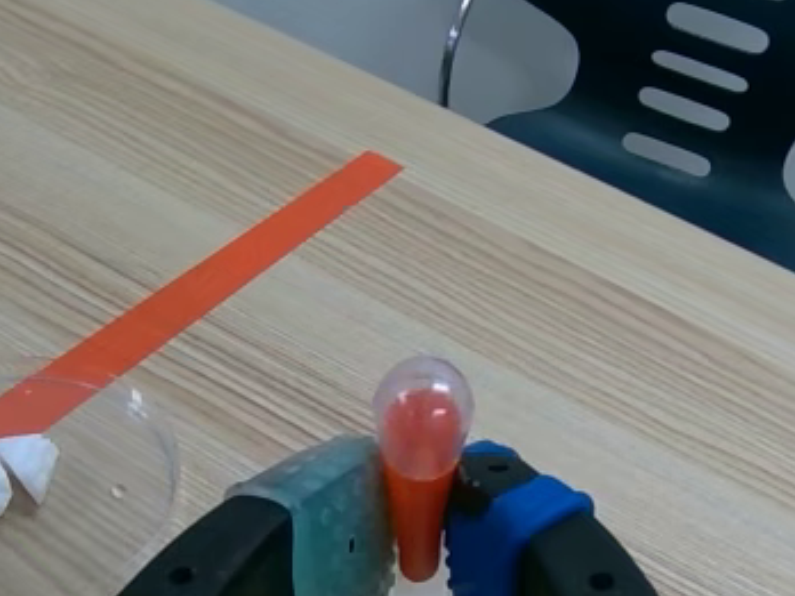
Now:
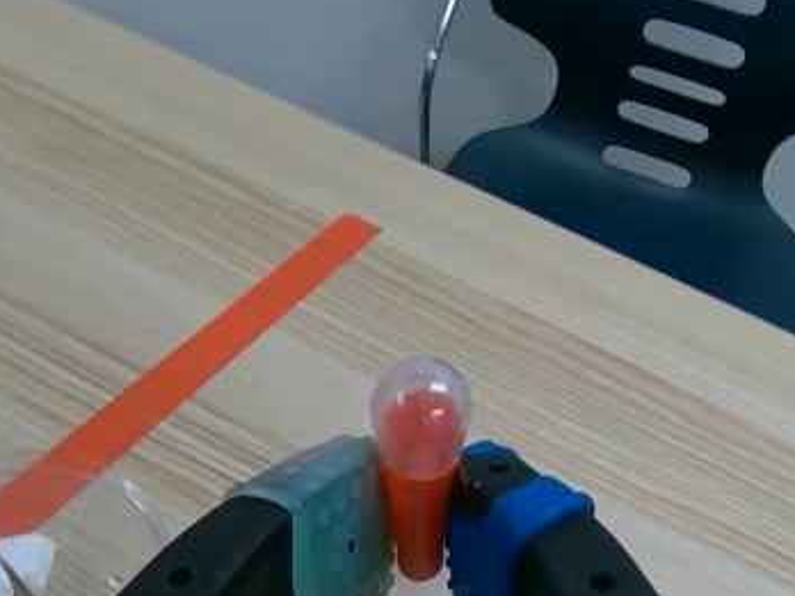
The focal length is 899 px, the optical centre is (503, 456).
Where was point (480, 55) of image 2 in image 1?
[502, 40]
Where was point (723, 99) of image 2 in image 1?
[745, 86]
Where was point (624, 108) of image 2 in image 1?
[645, 94]
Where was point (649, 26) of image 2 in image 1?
[673, 9]
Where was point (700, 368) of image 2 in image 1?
[729, 315]
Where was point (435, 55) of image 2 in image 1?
[455, 34]
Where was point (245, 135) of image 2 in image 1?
[266, 73]
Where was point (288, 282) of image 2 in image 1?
[307, 211]
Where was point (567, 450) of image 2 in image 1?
[593, 386]
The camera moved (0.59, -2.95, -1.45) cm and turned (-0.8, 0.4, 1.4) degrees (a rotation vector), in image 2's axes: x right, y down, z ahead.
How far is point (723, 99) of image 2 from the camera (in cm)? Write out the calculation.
Same point in image 1: (745, 86)
Lens distortion: small
Corrected for the turn = (745, 86) rotated by (0.8, -0.4, -1.4) degrees = (730, 66)
Shift in y = 66 - 99 = -33 px
Pixels from centre = 66 - 456 = -390 px
Depth = (focal length · move down - pixels from centre · move ahead) / shift = (899 · (-2.95) - (-390) · (-1.45)) / (-33) = (-2652.05 - 565.5) / (-33) = -3217.55 / (-33) = 97.5 cm
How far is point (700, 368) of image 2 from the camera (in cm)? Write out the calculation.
Same point in image 1: (729, 315)
Lens distortion: small
Corrected for the turn = (729, 315) rotated by (0.8, -0.4, -1.4) degrees = (719, 297)
Shift in y = 297 - 368 = -71 px
Pixels from centre = 297 - 456 = -159 px
Depth = (focal length · move down - pixels from centre · move ahead) / shift = (899 · (-2.95) - (-159) · (-1.45)) / (-71) = (-2652.05 - 230.55) / (-71) = -2882.6 / (-71) = 40.6 cm
